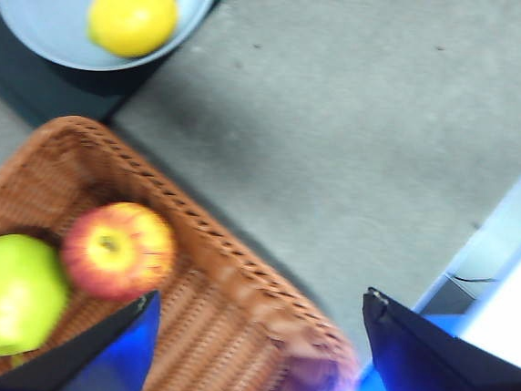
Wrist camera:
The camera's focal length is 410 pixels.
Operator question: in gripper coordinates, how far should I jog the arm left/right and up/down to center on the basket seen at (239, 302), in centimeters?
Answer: left by 2 centimeters, then down by 11 centimeters
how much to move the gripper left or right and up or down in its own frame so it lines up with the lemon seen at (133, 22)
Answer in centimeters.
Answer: left by 10 centimeters, then up by 10 centimeters
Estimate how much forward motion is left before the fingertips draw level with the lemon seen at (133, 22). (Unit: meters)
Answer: 0.25 meters
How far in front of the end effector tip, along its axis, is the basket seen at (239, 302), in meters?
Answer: 0.17 meters
